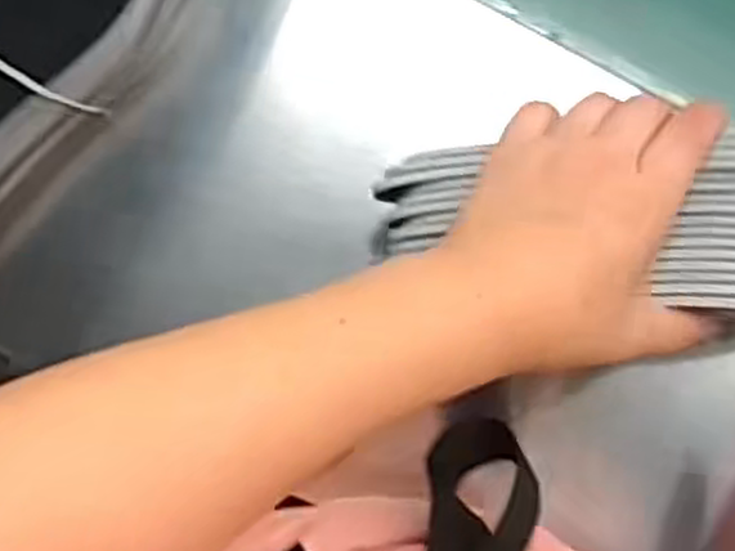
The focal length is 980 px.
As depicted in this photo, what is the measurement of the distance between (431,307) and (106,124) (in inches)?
9.26

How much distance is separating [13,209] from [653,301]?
297 mm

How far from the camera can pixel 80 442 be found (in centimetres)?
26.4

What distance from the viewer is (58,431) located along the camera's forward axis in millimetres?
266

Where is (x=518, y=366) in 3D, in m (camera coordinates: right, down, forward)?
(0.050, 0.030, 0.322)

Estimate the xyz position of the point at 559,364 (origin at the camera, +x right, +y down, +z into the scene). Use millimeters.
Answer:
(64, 30, 325)

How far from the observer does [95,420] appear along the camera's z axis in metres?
0.27

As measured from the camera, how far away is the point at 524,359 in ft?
1.05

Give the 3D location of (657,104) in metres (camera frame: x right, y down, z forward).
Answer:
(0.107, -0.063, 0.350)

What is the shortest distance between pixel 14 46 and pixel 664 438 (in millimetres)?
395

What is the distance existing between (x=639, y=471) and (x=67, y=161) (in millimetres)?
350

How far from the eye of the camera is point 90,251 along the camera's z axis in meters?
0.56

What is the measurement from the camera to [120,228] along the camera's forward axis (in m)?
0.56

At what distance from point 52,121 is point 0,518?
9.04 inches

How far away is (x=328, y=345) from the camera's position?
0.973ft

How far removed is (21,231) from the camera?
50.6cm

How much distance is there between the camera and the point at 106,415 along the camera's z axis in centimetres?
27.0
